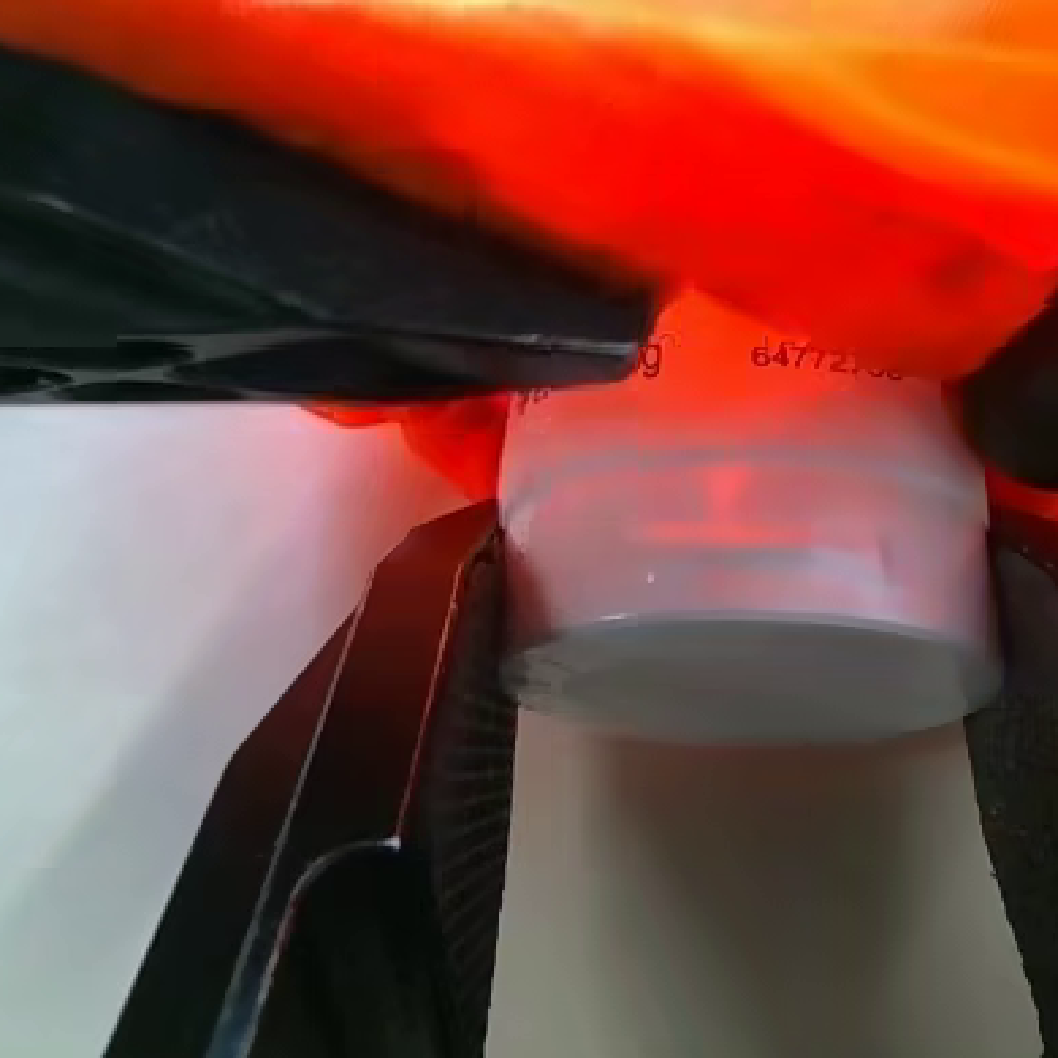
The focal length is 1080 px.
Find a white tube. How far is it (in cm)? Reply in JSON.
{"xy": [731, 573], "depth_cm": 7.1}
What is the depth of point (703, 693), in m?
0.084
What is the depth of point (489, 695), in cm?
8.1
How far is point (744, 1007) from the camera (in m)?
0.085
